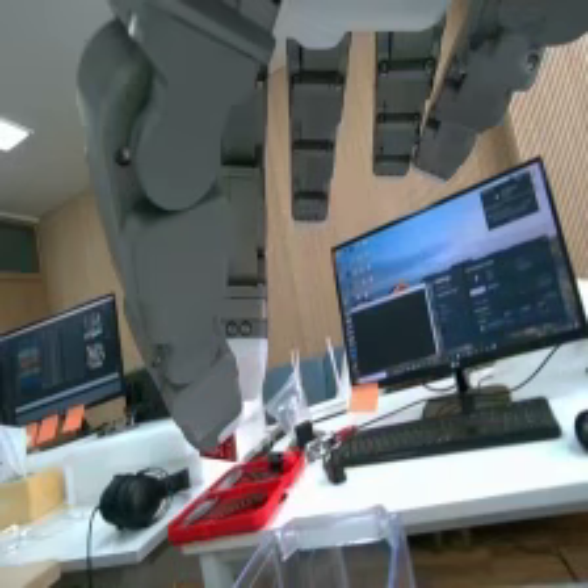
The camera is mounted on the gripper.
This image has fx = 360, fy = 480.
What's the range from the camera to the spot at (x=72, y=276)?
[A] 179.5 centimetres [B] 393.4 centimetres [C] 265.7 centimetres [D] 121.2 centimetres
[B] 393.4 centimetres
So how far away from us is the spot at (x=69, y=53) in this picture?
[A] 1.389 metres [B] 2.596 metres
[B] 2.596 metres
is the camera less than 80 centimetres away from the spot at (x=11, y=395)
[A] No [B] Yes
[A] No
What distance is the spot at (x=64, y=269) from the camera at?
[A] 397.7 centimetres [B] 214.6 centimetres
[A] 397.7 centimetres
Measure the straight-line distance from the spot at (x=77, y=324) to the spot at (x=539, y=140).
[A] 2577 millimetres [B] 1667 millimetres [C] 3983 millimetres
[A] 2577 millimetres
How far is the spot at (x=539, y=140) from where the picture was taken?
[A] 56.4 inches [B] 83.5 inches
[B] 83.5 inches
